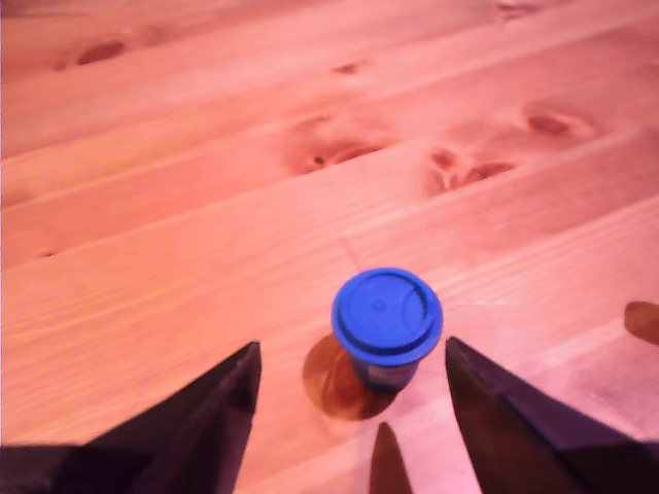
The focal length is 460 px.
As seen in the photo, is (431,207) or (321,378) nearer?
(321,378)

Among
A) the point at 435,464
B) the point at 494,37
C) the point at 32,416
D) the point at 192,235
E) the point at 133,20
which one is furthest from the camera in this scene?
the point at 133,20

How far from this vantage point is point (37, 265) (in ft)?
0.752

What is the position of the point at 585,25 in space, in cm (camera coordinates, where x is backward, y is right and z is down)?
(-33.8, 18.3, -16.4)

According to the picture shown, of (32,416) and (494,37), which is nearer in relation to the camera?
(32,416)

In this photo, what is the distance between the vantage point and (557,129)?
0.878ft

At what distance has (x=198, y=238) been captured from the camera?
23.3cm

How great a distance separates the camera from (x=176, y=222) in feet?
0.790

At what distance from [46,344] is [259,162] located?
0.139 meters

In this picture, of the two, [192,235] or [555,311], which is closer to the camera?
[555,311]

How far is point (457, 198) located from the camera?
0.239m

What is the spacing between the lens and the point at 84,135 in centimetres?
29.4

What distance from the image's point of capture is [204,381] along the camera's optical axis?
0.336ft

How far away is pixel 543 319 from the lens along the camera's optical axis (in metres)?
0.192

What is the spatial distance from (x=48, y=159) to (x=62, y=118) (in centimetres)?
4.2

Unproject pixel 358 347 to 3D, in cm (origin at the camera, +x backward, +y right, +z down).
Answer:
(-14.7, 0.8, 3.1)

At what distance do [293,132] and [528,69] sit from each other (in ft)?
0.531

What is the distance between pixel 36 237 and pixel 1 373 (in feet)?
0.252

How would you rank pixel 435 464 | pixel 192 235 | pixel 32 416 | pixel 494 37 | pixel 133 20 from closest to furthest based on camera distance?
1. pixel 435 464
2. pixel 32 416
3. pixel 192 235
4. pixel 494 37
5. pixel 133 20

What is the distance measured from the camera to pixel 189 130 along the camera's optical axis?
0.291 metres

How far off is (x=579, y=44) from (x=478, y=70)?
0.255 feet

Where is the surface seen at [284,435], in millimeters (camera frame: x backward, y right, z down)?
(-169, -17, 67)

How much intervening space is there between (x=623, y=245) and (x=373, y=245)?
113 millimetres
